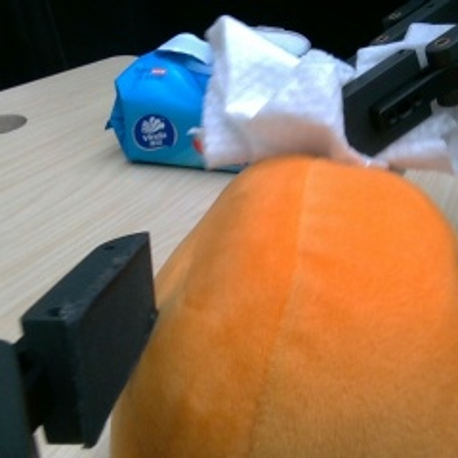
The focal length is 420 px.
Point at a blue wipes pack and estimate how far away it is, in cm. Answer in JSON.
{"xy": [161, 86], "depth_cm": 31.0}
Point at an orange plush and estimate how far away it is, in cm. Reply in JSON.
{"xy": [317, 357], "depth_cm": 7.3}
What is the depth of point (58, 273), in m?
0.241
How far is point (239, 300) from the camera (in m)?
0.084
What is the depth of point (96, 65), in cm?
56.0
